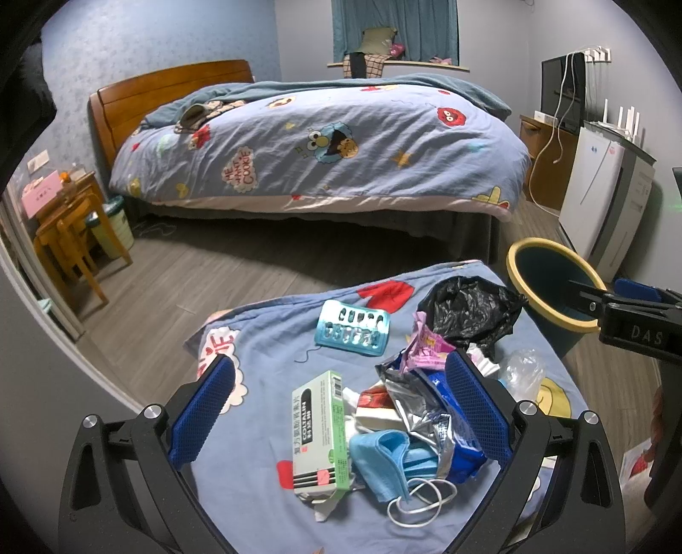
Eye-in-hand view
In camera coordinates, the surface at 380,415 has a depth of 23.1 cm.
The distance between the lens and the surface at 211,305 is 75.3 cm.
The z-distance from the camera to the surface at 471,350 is 27.9 cm.
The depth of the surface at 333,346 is 35.1 cm.
